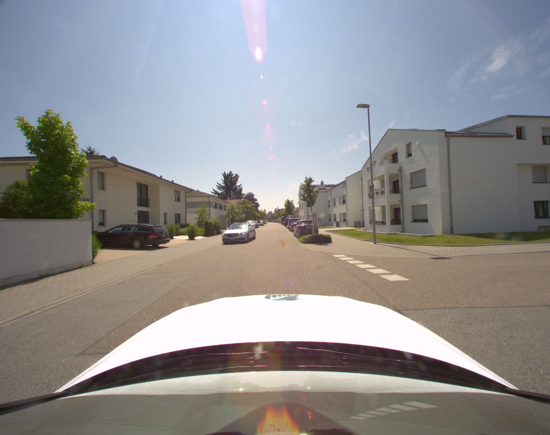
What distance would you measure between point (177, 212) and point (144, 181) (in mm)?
6033

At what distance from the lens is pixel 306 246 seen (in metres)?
12.3

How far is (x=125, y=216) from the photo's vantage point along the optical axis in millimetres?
18095

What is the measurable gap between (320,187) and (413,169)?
29.0 metres

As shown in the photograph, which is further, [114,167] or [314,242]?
[114,167]

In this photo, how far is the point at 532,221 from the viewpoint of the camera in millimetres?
16597

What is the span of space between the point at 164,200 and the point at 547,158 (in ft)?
113

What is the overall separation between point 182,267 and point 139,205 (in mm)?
18107

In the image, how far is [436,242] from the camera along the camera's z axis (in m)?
11.9

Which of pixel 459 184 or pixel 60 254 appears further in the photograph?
pixel 459 184

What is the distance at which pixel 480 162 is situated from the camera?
15.5 m

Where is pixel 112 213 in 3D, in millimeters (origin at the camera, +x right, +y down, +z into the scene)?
(-13427, -226, 16609)

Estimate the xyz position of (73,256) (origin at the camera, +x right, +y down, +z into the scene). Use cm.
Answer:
(-731, 142, 732)

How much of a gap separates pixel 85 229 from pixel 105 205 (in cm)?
1024

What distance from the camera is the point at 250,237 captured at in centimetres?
1613

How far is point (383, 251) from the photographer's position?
9359 millimetres

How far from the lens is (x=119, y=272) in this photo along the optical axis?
6.79 meters

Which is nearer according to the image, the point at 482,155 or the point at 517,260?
the point at 517,260

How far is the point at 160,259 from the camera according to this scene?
9369 millimetres

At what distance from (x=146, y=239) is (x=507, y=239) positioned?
2162 cm

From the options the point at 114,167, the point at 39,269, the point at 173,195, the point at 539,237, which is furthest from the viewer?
the point at 173,195

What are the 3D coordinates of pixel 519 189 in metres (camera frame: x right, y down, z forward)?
(19.33, -2.13, 16.54)

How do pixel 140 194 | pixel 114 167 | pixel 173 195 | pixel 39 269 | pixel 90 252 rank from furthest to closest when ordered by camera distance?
pixel 173 195 → pixel 140 194 → pixel 114 167 → pixel 90 252 → pixel 39 269
